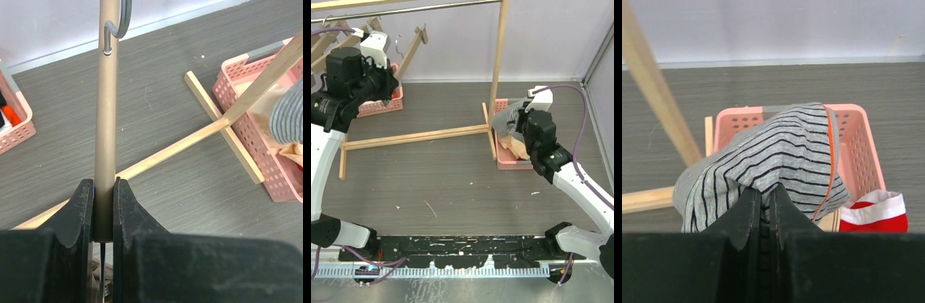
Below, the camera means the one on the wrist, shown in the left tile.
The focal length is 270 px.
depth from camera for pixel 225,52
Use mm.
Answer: 674 mm.
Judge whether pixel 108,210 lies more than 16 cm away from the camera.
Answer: No.
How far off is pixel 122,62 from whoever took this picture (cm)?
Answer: 62.7 cm.
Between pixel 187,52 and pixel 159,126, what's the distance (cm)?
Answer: 20.2 cm.
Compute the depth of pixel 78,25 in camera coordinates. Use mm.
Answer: 578 mm.
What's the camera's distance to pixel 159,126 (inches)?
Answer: 23.4 in.
